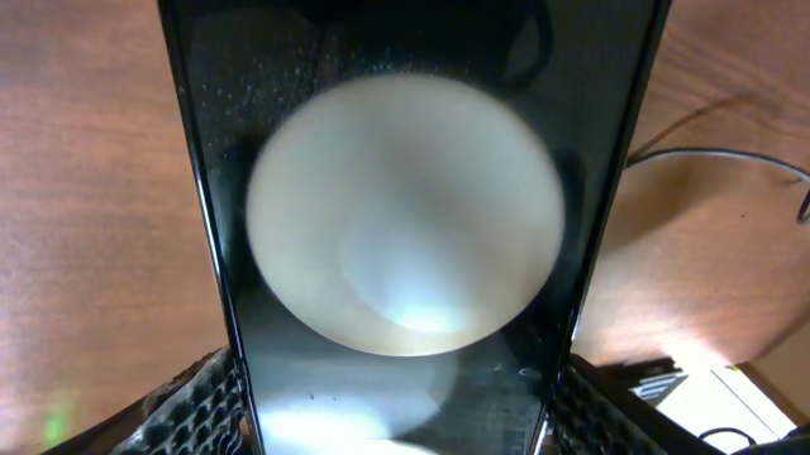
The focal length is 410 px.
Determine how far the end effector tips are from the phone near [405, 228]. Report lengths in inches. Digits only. 1.6
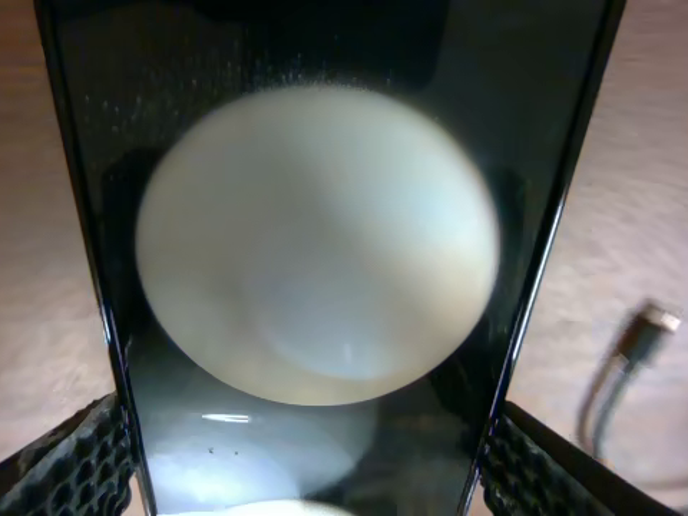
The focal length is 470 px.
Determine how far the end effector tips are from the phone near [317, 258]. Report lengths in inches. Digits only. 1.6
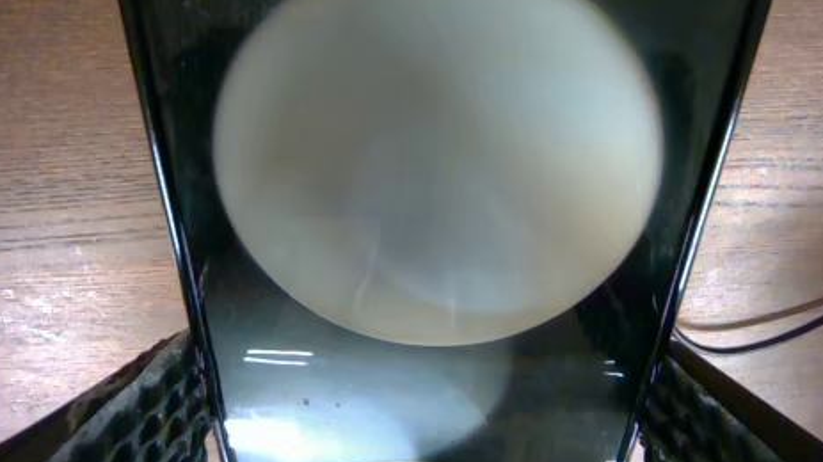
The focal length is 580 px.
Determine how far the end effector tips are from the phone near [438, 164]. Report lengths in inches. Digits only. 1.6
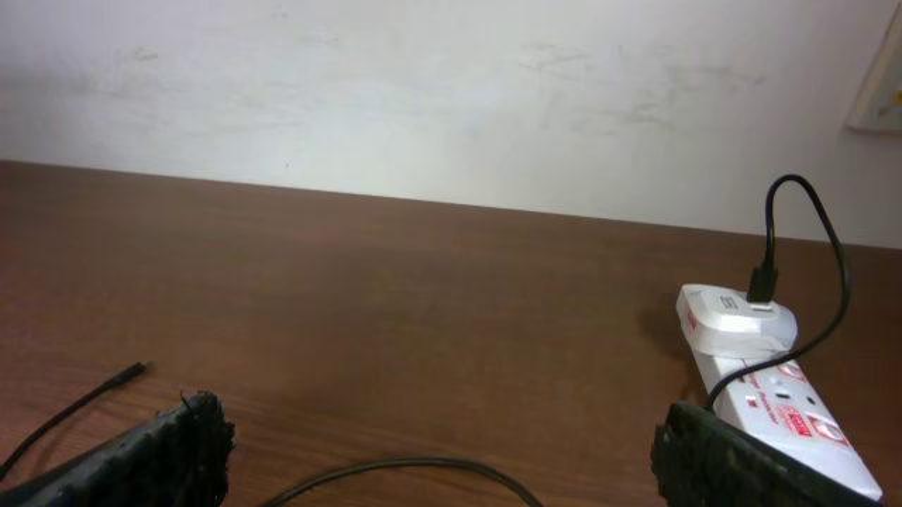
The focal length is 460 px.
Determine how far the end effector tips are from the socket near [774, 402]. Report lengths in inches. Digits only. 11.9
